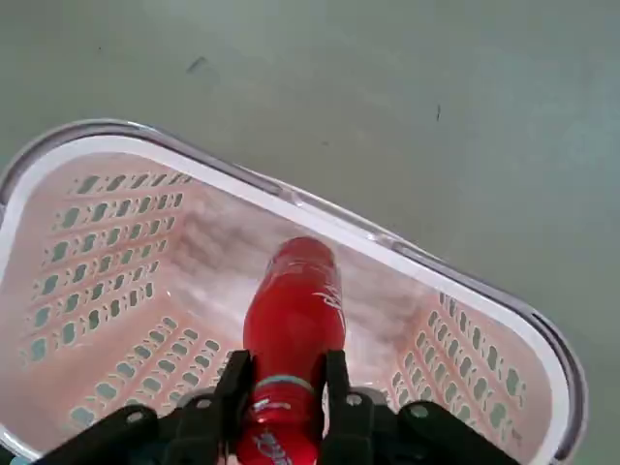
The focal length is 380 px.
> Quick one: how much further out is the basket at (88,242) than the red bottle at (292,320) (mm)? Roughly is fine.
About 75 mm
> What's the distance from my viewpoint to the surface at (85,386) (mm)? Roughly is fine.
About 248 mm
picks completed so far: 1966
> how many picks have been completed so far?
1966 picks
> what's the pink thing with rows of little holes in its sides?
a plastic basket
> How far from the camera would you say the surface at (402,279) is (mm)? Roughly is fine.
About 340 mm
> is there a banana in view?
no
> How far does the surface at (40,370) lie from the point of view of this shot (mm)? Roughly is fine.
About 227 mm
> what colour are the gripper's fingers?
black
